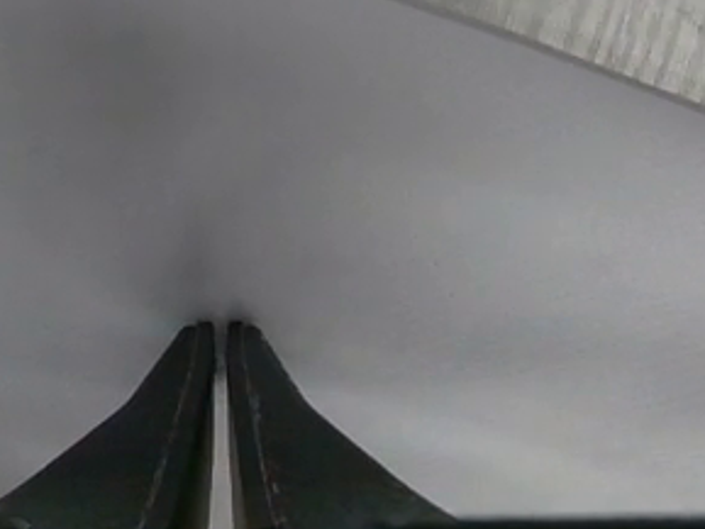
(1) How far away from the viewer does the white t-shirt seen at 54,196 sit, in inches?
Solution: about 5 inches
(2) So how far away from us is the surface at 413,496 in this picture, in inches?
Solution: about 3 inches
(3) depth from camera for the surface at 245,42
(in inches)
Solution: about 5 inches
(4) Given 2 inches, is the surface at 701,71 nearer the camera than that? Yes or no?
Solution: no
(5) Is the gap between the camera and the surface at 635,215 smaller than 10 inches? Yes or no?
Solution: yes
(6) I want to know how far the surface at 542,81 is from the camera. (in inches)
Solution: about 5 inches
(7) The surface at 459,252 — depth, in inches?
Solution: about 6 inches
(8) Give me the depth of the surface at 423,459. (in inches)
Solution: about 6 inches
